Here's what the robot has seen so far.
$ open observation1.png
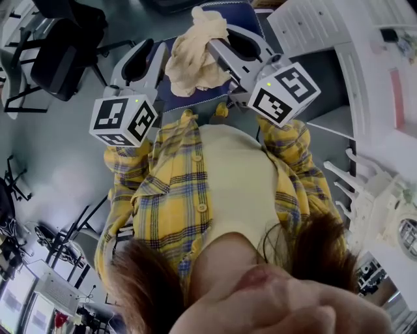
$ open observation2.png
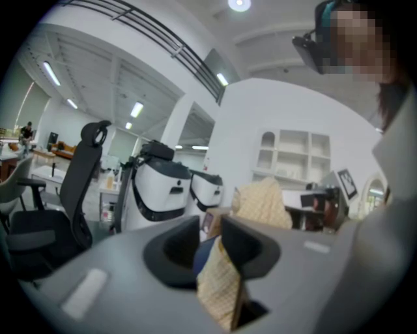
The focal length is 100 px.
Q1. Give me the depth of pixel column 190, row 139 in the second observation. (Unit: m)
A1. The estimated depth of pixel column 190, row 139 in the second observation from the camera is 4.72m.

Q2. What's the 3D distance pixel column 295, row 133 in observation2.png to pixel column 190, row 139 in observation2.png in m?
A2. Between pixel column 295, row 133 in observation2.png and pixel column 190, row 139 in observation2.png, the distance is 4.36m.

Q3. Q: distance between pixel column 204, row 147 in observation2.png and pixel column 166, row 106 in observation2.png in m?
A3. The actual distance between pixel column 204, row 147 in observation2.png and pixel column 166, row 106 in observation2.png is close to 2.51m.

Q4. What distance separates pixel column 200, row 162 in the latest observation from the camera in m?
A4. Relative to the camera, pixel column 200, row 162 in the latest observation sits at a depth of 4.91m.

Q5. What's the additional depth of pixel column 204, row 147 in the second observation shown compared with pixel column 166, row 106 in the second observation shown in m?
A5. Compared with pixel column 166, row 106 in the second observation shown, pixel column 204, row 147 in the second observation shown is farther from the lens by 2.19m.

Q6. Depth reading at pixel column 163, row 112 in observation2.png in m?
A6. Measured from the camera, pixel column 163, row 112 in observation2.png is 2.70m away.

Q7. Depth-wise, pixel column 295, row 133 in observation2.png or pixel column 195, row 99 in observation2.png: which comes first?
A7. Of the two, pixel column 295, row 133 in observation2.png and pixel column 195, row 99 in observation2.png, the one nearest the camera is pixel column 295, row 133 in observation2.png.

